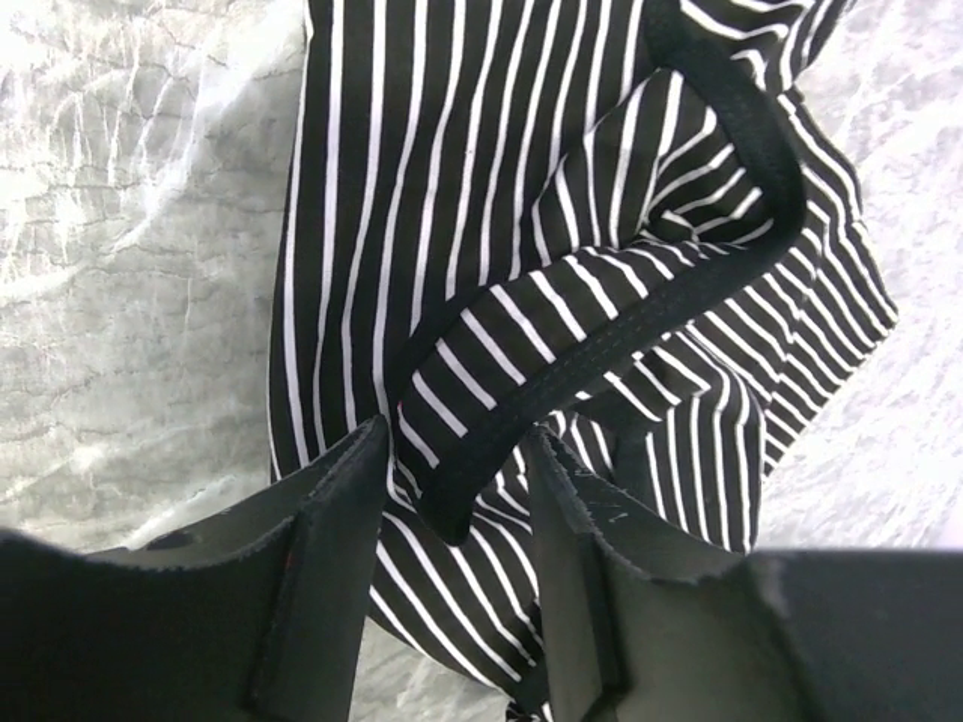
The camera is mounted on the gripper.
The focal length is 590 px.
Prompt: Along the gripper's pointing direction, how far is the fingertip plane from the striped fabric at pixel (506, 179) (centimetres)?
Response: 7.1cm more.

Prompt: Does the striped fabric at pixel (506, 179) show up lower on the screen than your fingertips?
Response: No.

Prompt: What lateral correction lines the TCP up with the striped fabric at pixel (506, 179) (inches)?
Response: 0.5in right.

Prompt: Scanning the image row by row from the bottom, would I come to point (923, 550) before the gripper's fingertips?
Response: Yes.

